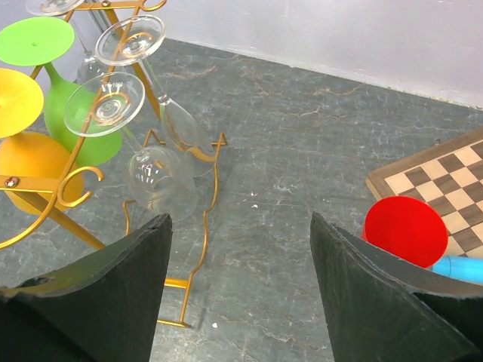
To approach the red cup near <405, 229> from its side facing toward the gripper, should you come in from the right or left, in the camera's view?
=> Left.
In the picture, is moving to the red cup near <405, 229> from the centre a move towards or away from the right edge?
=> Towards.
